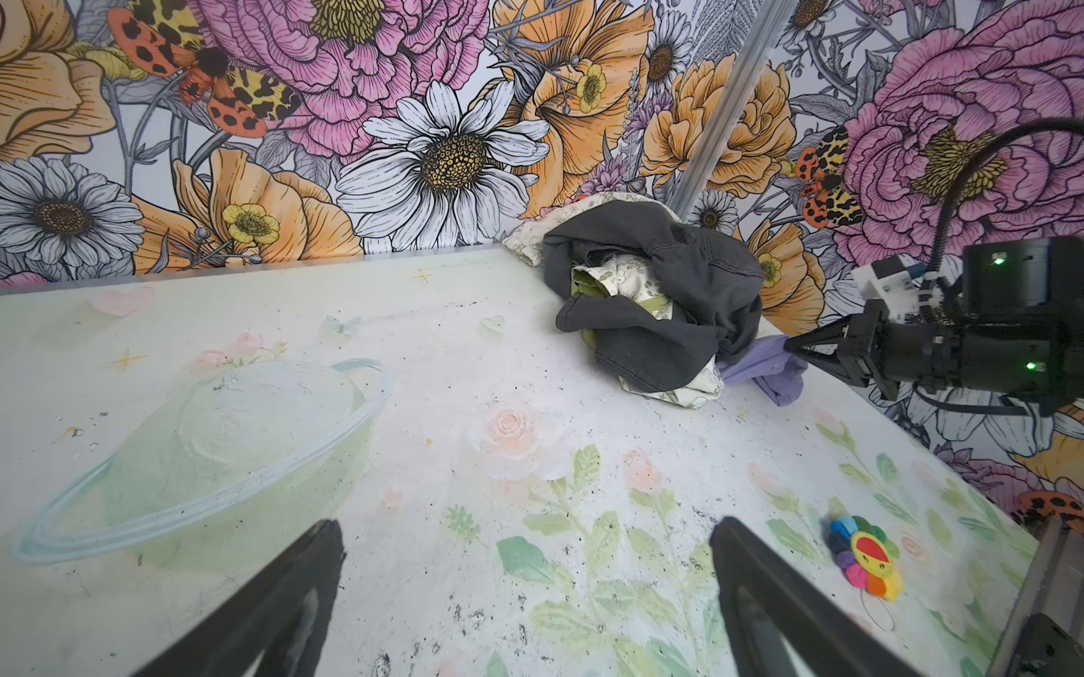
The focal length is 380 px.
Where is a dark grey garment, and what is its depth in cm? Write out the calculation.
Location: (709, 273)
Endpoints: (543, 249), (751, 343)
Apparent size = √((751 - 543)² + (343 - 249)²) = 228 px
True size ≈ 32.9 cm
Depth = focal length · true size / apparent size = 380 · 32.9 / 228 = 54.8 cm
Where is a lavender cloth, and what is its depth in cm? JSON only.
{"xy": [769, 365], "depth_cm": 51.1}
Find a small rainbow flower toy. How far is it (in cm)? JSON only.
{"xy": [860, 544], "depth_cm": 39.3}
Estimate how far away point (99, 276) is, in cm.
46.5
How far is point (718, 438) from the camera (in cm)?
47.8
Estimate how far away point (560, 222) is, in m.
0.695
